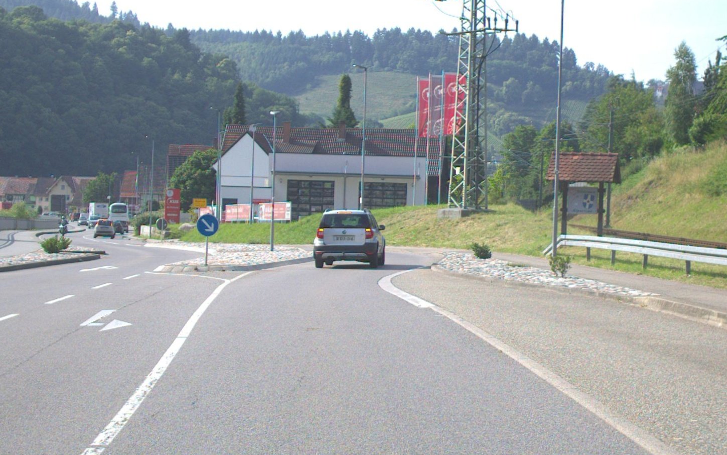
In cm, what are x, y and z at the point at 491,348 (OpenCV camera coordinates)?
(137, 129, 1833)

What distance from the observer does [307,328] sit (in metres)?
21.3

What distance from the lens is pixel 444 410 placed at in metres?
13.0

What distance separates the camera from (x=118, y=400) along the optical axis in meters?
13.6

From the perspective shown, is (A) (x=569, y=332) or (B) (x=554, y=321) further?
(B) (x=554, y=321)

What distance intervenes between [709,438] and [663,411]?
1438mm

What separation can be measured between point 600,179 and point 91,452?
47751 mm

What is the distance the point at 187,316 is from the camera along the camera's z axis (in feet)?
76.4

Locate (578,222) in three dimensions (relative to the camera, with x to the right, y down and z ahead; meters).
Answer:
(7.21, -0.16, 57.60)

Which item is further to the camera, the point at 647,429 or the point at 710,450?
the point at 647,429

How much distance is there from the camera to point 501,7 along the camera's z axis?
77430mm

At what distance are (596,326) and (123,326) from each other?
5902 millimetres

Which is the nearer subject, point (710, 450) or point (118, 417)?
point (710, 450)

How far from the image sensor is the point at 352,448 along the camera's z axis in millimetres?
10974

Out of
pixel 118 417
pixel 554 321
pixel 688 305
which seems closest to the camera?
pixel 118 417

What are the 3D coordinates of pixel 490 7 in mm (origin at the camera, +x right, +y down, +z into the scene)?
(5715, -9769, 77005)

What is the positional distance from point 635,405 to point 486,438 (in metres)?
2.15

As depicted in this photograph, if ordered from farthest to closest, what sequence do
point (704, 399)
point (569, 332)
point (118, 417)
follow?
point (569, 332) → point (704, 399) → point (118, 417)

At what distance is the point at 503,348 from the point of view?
18.3 meters

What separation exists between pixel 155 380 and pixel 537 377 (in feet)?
11.1

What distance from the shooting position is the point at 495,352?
1779 centimetres

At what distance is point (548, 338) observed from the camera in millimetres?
19541

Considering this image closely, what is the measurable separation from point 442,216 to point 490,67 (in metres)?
7.01
